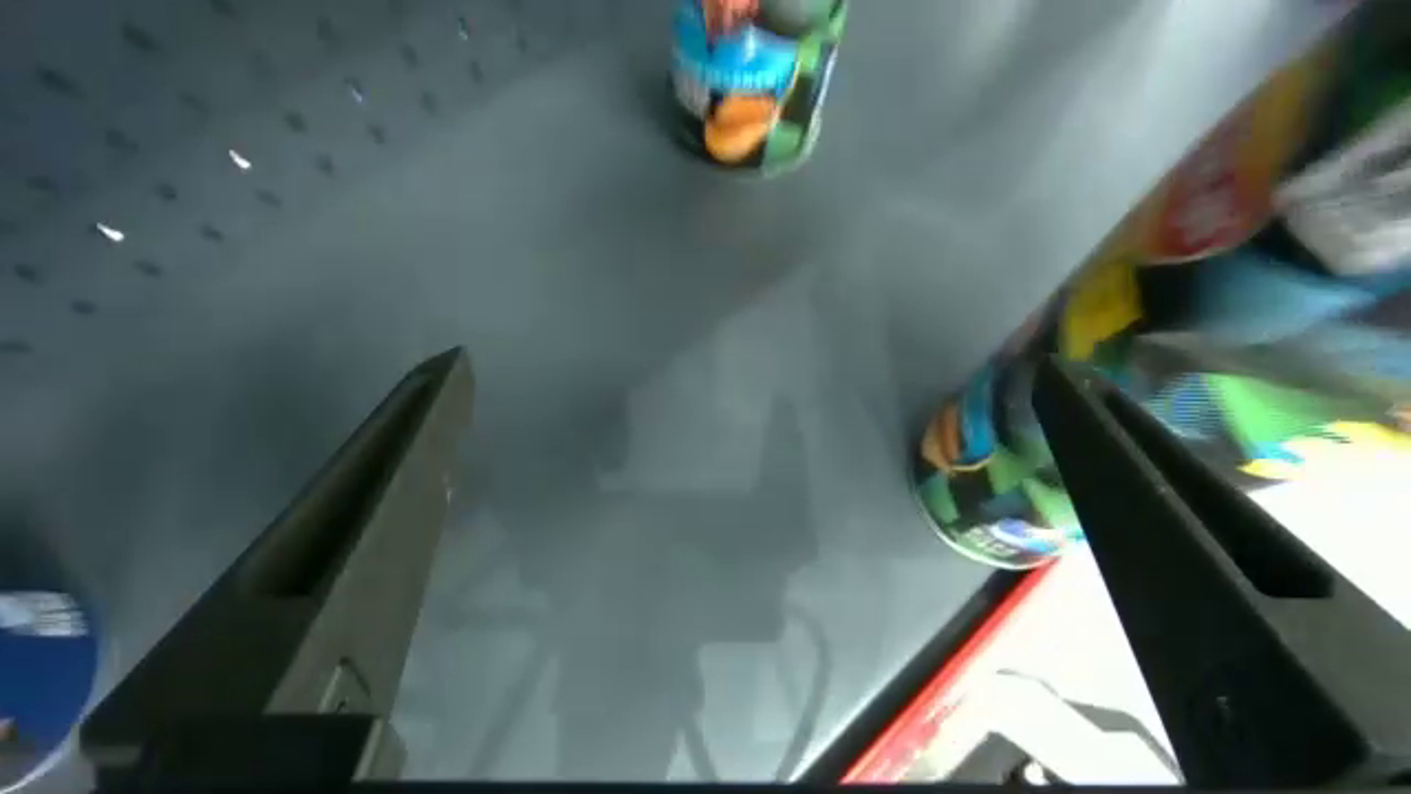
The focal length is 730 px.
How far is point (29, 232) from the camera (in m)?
0.24
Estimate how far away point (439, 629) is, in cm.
24.3
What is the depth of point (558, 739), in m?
0.23
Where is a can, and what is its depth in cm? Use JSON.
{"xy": [757, 45], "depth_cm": 24.3}
